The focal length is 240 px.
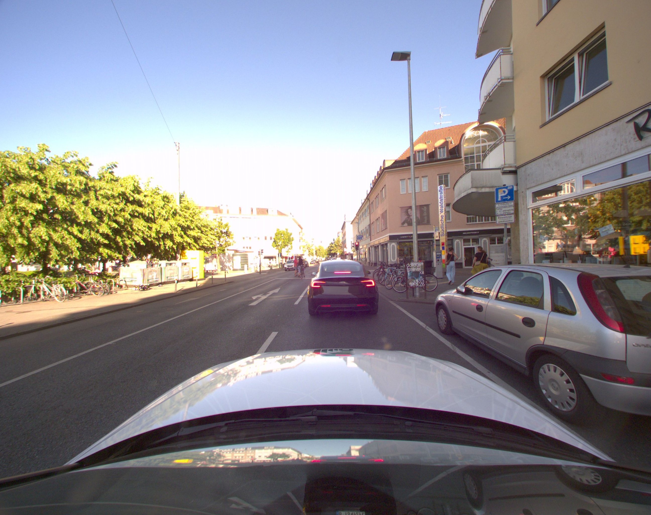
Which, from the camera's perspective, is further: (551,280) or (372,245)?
(372,245)

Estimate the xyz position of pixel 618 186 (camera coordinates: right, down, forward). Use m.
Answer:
(6.68, -1.58, 5.63)

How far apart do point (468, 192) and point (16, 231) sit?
17.1 metres

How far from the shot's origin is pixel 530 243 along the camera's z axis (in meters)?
8.16

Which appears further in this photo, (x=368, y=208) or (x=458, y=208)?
(x=368, y=208)

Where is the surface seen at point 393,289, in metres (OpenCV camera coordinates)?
(2.80, 1.47, 10.81)

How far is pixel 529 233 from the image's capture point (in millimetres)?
8189

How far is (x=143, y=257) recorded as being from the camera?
640 inches

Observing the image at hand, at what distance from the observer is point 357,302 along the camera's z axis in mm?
5728

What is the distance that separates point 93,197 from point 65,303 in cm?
556

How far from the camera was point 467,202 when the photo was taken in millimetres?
10669

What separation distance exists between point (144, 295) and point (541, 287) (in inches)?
586

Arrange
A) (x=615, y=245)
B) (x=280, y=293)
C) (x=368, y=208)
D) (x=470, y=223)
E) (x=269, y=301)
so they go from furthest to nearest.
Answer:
(x=368, y=208), (x=470, y=223), (x=280, y=293), (x=269, y=301), (x=615, y=245)

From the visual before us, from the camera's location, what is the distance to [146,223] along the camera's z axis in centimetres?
1530

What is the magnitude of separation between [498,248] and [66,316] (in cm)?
2961

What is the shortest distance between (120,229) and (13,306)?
5624 mm

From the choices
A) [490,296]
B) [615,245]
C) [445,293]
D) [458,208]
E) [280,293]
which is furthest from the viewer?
[458,208]

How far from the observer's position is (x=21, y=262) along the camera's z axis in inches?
425

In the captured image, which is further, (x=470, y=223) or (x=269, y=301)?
(x=470, y=223)

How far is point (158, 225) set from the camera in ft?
53.2

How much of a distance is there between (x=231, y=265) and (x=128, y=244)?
29.7 metres

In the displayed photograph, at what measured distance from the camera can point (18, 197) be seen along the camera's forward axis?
9831mm

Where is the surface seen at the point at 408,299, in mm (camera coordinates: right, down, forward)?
(2670, 1450, 8294)
